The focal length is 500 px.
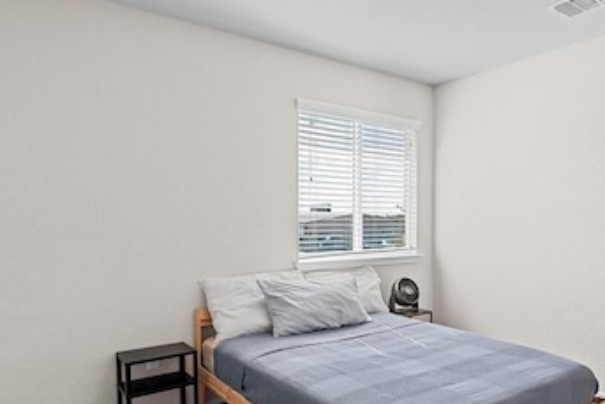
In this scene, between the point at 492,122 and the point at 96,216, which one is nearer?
the point at 96,216

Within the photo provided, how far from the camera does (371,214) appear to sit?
4.36m

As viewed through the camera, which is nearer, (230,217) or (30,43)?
(30,43)

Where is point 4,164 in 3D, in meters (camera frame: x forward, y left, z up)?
(2.98, 1.54, 0.19)

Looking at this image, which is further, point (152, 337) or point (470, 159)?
point (470, 159)

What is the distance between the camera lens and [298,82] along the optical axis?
12.9 feet

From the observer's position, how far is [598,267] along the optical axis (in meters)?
3.20

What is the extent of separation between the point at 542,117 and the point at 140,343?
3.26m

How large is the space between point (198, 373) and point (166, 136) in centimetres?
151

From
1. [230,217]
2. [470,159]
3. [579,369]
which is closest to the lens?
[579,369]

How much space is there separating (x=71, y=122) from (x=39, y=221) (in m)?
0.58

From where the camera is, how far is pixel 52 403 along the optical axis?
3021 millimetres

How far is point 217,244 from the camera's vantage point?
3564 millimetres

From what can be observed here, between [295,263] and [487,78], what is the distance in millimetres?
2270

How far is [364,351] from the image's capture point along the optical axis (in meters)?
2.74

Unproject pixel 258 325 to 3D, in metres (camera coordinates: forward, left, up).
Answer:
(3.28, 0.26, -0.80)

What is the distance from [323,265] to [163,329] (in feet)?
4.16

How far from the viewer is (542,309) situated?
3.59m

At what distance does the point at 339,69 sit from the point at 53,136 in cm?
211

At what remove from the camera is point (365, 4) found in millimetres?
3020

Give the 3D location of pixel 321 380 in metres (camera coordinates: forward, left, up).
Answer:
(2.32, -0.10, -0.84)

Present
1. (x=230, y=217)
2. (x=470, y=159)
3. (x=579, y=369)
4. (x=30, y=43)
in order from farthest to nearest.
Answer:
(x=470, y=159), (x=230, y=217), (x=30, y=43), (x=579, y=369)

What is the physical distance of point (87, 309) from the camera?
3.13 metres
